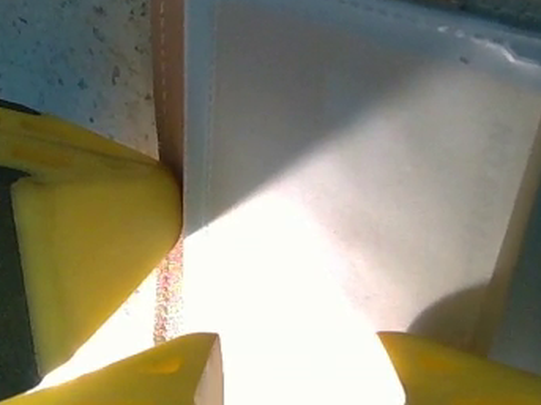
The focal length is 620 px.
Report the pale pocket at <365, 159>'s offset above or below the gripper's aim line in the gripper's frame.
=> 31 mm up
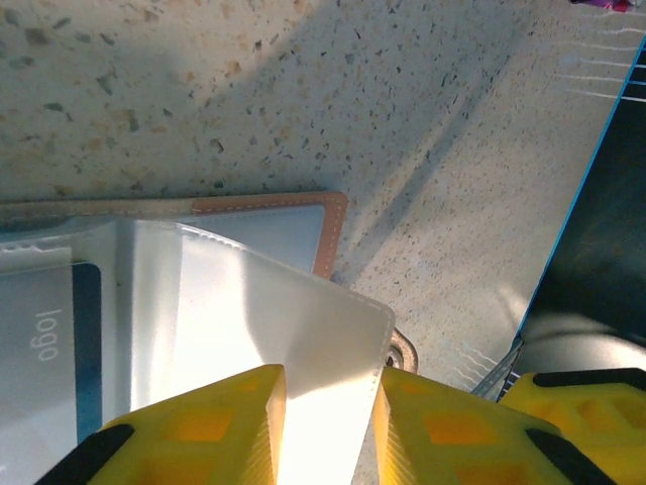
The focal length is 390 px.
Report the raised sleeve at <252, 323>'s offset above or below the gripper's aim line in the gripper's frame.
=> 10 mm up
